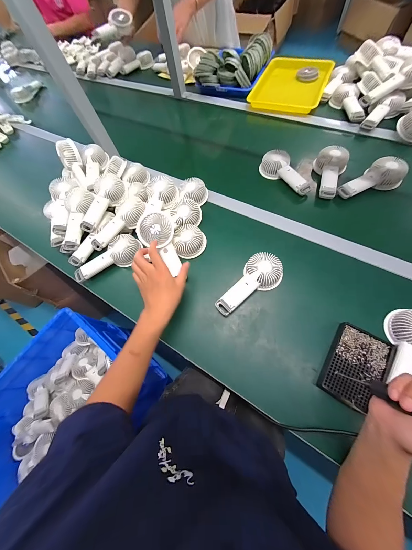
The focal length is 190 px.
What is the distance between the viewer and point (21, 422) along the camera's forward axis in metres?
0.63

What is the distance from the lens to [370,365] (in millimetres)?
363

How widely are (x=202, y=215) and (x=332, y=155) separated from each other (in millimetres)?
396

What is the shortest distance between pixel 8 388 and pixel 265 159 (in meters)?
1.11

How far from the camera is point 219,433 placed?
375 millimetres

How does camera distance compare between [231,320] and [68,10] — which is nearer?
[231,320]

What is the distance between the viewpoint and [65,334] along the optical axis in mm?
740

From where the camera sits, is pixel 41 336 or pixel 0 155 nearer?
pixel 41 336

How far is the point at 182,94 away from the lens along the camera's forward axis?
80.7 cm

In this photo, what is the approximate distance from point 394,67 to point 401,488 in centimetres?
105.5

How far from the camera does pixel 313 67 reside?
0.73 meters

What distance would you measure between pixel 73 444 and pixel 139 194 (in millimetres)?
557

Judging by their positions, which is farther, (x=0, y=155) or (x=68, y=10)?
(x=68, y=10)

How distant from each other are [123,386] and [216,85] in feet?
3.48

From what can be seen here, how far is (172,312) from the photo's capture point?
1.257 ft

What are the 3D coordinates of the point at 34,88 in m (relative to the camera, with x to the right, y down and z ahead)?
(-0.892, -0.968, 1.003)

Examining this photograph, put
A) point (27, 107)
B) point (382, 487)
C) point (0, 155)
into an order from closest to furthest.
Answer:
1. point (382, 487)
2. point (0, 155)
3. point (27, 107)

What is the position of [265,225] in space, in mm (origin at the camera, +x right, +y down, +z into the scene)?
(162, -133, 523)

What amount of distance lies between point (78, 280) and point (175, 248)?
0.892 ft

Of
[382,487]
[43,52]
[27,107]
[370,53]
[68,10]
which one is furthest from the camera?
[68,10]

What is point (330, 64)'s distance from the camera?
0.71 meters

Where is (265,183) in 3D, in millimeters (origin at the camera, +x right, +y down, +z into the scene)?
(193, -297, 626)

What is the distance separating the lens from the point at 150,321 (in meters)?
0.37
